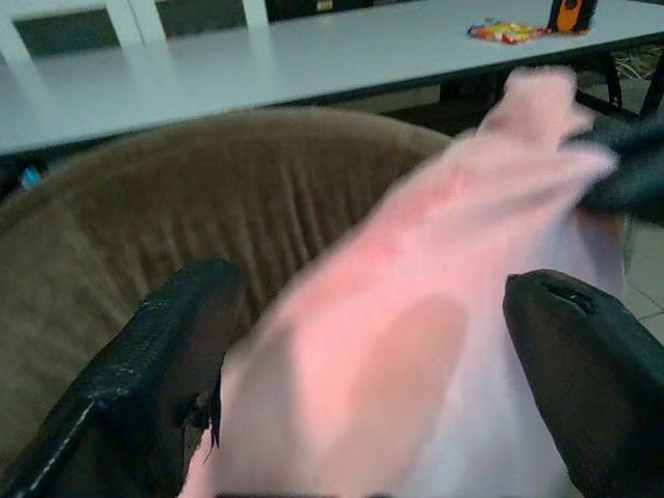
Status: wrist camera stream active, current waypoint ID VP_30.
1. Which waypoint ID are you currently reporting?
My current waypoint ID is VP_30.
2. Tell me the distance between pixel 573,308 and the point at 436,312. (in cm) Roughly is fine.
Measured in 3D, the distance from pixel 573,308 to the point at 436,312 is 6 cm.
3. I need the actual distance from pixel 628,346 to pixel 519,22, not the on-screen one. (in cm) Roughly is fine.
The distance separating pixel 628,346 and pixel 519,22 is roughly 104 cm.
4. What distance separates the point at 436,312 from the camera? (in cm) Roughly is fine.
Relative to the camera, the point at 436,312 sits at a depth of 14 cm.
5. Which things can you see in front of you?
Pink fabric item, brown cushioned surface, white table, colourful packet, orange and black object
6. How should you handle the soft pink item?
Grip a fold firmly and lift slowly
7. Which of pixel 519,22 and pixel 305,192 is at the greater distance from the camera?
Of pixel 519,22 and pixel 305,192, the more remote from the camera is pixel 519,22.
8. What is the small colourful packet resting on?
The long white table
